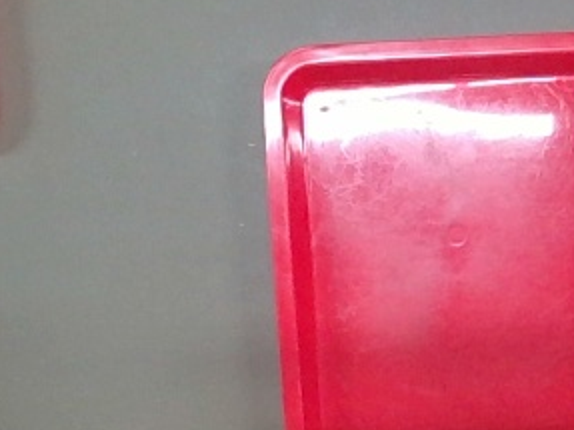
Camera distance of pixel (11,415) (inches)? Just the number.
24.8
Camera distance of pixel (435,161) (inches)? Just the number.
22.3
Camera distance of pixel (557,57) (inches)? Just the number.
20.8
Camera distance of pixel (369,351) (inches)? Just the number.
22.7
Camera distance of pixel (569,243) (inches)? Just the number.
21.6
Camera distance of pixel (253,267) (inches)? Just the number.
23.3
